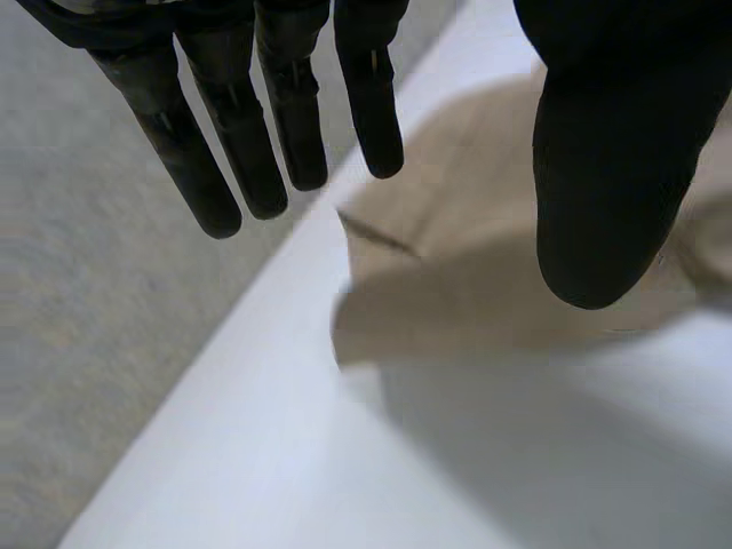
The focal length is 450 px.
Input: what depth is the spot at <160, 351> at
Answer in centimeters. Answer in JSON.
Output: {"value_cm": 56.7}
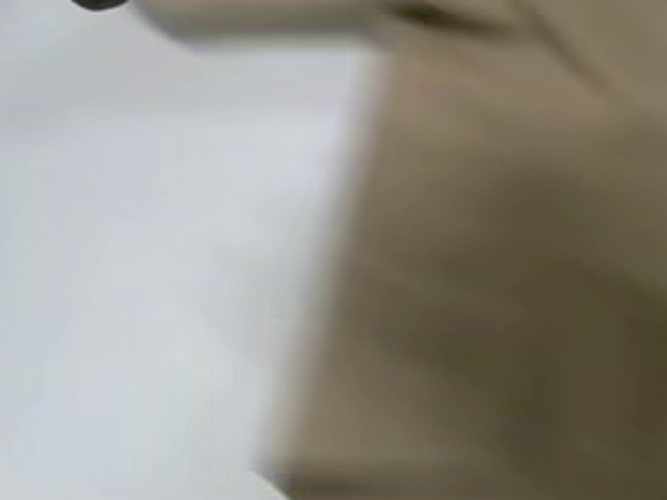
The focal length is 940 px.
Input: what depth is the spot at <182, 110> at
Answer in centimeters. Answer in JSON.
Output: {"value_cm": 40.4}
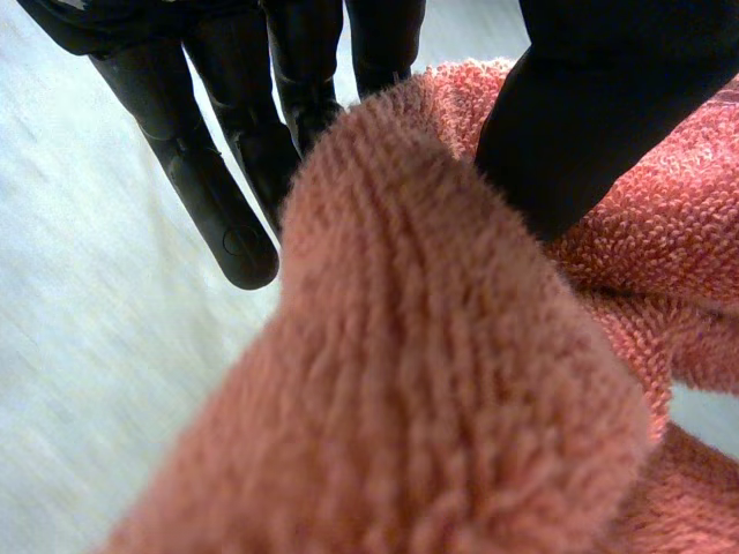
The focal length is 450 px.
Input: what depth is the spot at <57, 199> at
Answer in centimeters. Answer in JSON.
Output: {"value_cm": 55.4}
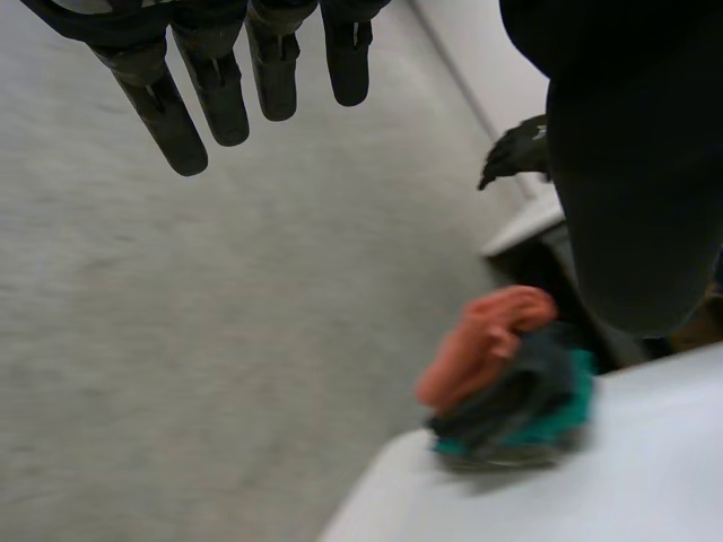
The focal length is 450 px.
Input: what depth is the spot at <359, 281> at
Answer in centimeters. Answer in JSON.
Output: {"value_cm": 111.9}
